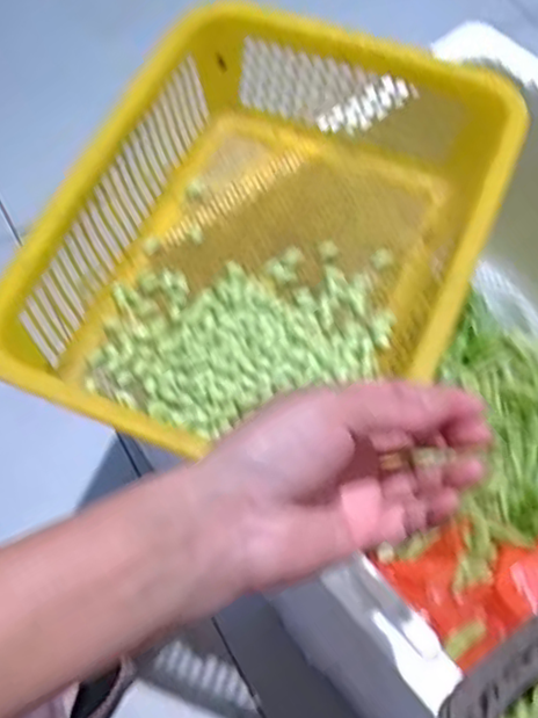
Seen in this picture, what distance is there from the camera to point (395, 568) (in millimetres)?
615

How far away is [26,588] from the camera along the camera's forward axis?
28.7 centimetres

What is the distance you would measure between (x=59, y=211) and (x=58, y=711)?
1.260ft

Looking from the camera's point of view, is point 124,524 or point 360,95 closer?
point 124,524

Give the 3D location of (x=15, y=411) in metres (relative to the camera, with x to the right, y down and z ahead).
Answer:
(-0.361, 0.074, 1.108)

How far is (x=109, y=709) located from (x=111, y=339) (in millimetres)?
384

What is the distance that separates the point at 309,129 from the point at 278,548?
456 mm

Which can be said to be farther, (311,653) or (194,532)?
(311,653)

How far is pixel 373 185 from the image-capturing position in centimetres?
64.9

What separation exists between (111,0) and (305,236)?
1320 mm

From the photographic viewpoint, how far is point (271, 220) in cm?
63.2

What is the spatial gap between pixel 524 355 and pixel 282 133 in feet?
1.148

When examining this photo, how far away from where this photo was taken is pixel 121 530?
291 mm

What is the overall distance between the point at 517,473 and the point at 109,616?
1.736 ft

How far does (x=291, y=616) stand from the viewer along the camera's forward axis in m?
0.740

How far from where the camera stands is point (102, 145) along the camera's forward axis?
0.544 meters

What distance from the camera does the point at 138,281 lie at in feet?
1.933

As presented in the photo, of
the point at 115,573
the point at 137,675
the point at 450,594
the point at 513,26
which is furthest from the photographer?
the point at 513,26

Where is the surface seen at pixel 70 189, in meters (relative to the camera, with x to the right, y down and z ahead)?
(-0.132, -0.112, 0.525)

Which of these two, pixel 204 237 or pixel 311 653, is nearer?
pixel 204 237

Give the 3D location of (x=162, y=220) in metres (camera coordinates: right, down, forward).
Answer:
(-0.083, -0.107, 0.619)

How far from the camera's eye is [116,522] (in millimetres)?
293

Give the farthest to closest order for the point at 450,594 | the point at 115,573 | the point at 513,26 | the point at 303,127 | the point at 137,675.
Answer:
the point at 513,26
the point at 137,675
the point at 303,127
the point at 450,594
the point at 115,573
